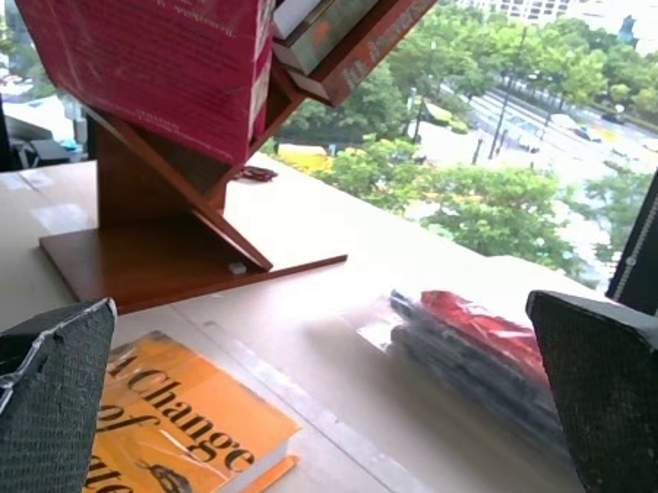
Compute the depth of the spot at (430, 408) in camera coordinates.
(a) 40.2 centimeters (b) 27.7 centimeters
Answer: (a) 40.2 centimeters
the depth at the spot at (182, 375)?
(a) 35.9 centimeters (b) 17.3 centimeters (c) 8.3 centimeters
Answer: (a) 35.9 centimeters
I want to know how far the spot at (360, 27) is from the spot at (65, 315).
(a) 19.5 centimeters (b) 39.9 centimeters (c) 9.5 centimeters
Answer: (b) 39.9 centimeters
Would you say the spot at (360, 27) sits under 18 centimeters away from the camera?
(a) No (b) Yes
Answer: (a) No
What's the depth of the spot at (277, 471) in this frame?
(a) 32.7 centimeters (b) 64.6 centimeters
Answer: (a) 32.7 centimeters
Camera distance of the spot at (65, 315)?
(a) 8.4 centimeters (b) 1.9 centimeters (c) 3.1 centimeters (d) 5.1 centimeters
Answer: (a) 8.4 centimeters
